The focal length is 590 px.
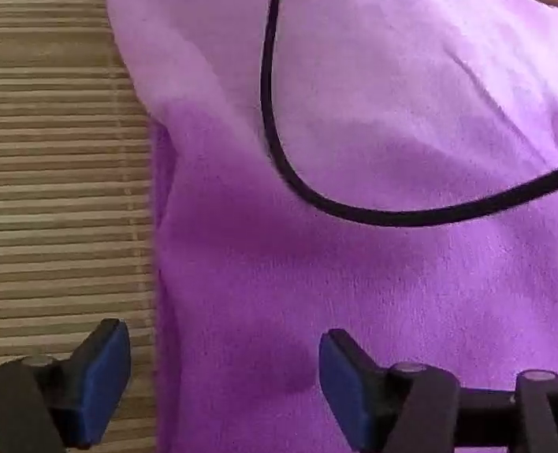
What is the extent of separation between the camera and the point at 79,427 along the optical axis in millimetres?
93

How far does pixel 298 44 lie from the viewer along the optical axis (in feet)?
0.82

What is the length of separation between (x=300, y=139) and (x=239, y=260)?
0.194ft

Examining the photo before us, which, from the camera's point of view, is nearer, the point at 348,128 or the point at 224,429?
the point at 224,429

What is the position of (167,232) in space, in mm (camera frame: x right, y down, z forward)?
(-36, 2, 188)

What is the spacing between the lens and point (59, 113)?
0.20 m

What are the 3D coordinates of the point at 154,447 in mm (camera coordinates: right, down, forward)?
(-34, 63, 157)

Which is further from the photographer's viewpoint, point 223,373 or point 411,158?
point 411,158

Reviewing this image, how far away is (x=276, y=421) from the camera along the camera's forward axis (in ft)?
0.55

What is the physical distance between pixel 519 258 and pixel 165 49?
16.6 cm

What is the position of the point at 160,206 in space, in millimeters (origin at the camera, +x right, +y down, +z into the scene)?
(-40, -7, 196)

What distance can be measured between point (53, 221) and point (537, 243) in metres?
0.19

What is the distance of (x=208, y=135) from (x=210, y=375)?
0.08 m

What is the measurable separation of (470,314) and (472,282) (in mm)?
14

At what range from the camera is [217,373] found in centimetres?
17.0

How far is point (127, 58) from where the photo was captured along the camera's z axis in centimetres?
22.1

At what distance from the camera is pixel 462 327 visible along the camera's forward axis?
0.20 metres

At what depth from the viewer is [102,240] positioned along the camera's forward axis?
0.602 feet

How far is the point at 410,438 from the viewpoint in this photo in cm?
7.9

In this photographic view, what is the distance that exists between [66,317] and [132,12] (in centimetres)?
13.2
